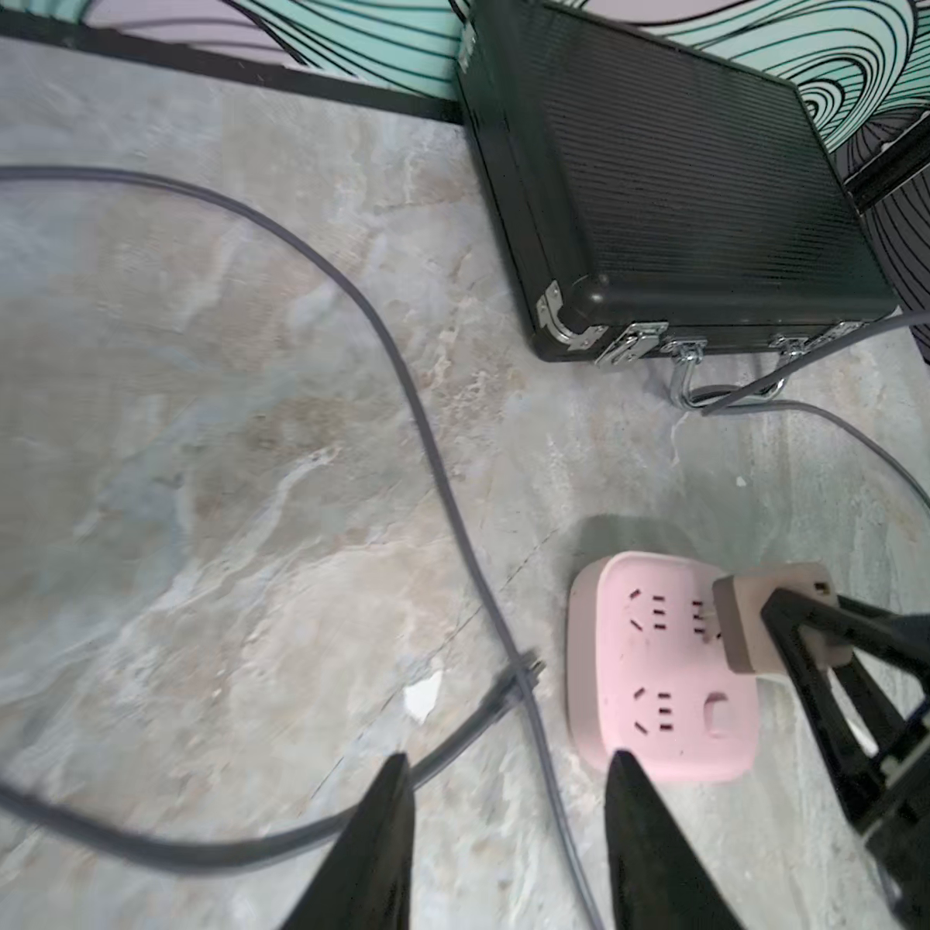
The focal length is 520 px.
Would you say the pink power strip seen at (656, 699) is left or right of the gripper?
right
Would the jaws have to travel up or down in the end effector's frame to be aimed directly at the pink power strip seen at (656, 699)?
down
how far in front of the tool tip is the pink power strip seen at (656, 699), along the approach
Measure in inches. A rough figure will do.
4
